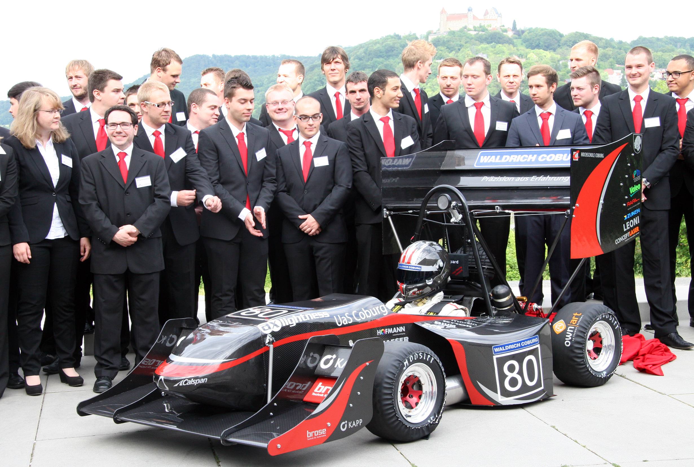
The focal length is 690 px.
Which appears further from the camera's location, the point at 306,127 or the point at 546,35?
the point at 546,35

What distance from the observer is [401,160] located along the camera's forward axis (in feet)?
21.0

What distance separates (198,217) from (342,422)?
12.2 ft

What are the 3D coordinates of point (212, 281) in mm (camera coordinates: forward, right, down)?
(6777, -1314, 475)

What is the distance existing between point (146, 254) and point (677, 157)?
531 cm

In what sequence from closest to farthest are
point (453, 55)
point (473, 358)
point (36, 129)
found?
point (473, 358), point (36, 129), point (453, 55)

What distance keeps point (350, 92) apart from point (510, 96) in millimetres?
2351

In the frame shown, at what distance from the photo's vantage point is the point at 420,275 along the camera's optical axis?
5250mm

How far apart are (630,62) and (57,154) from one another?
5844 mm

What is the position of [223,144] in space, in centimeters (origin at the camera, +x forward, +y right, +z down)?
(687, -123, -88)

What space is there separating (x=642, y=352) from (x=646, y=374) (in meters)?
0.37

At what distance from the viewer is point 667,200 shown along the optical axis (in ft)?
23.3

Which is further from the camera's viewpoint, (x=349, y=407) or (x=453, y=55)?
(x=453, y=55)

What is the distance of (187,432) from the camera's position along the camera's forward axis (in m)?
3.99

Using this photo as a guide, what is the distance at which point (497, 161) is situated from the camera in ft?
19.7

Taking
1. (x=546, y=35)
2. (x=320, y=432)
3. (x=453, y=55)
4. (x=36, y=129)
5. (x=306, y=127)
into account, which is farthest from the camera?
(x=546, y=35)

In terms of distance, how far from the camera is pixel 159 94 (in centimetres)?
660

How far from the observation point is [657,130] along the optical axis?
7.08 metres

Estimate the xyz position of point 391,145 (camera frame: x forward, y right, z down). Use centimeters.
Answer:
(729, 47, -92)

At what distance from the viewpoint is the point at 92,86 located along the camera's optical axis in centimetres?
678

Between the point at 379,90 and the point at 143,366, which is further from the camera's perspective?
the point at 379,90

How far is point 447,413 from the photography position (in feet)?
16.5

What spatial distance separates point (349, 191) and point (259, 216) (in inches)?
39.6
